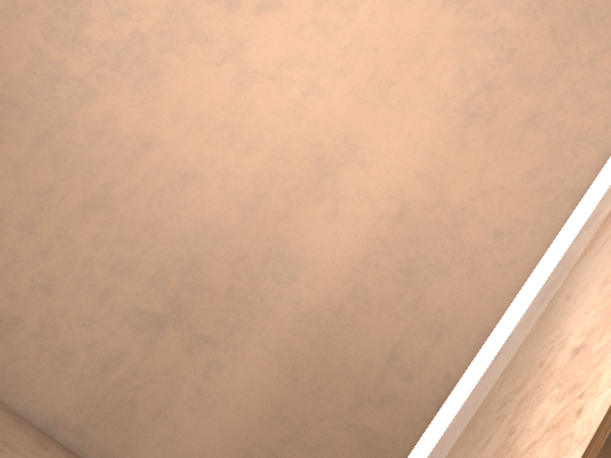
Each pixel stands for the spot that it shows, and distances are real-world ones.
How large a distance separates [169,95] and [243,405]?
1556 mm

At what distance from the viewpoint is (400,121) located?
6.09m

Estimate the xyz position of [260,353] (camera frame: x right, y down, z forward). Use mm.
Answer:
(-219, 607, 5895)

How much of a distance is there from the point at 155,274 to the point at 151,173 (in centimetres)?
50

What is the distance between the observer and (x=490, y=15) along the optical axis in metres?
6.19

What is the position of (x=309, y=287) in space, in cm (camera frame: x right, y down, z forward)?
(2, 29, 595)

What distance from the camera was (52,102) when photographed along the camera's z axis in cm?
603

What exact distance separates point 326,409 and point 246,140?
138 centimetres

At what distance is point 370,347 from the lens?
233 inches

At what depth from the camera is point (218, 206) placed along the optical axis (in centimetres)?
599

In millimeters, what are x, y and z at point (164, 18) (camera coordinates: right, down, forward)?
(-683, -1022, 6112)

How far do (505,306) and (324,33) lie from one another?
1632 millimetres

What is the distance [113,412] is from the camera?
5.82 metres

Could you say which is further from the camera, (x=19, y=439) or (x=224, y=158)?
(x=224, y=158)

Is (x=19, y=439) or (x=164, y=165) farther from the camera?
(x=164, y=165)

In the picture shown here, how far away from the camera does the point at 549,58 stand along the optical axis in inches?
243

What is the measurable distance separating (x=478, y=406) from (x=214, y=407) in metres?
1.29

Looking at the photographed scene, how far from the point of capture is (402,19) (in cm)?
616

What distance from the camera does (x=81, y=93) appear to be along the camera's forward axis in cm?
604

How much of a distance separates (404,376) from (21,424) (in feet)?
5.94
